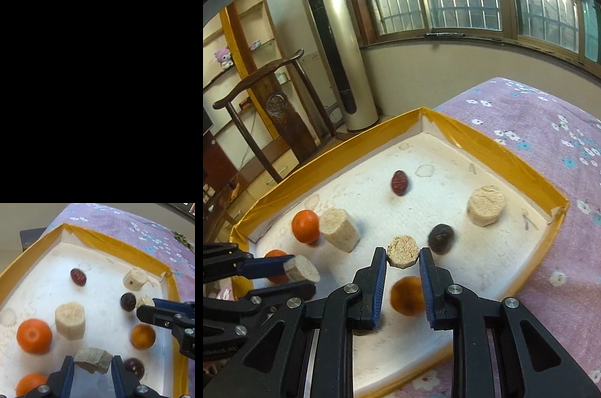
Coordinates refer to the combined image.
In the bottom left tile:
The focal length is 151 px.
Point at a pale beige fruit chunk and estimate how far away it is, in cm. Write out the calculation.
Pixel: (93, 360)
Edge pixels: (76, 354), (109, 365)
Span in pixels = sqrt((109 - 76)**2 + (365 - 354)**2) = 35 px
Actual span ~ 2.6 cm
Distance from the camera = focal length * actual span / span in pixels = 151 * 2.6 / 35 = 11.2 cm
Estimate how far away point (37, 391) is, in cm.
7.2
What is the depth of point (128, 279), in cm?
22.8
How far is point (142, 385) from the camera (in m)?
0.078
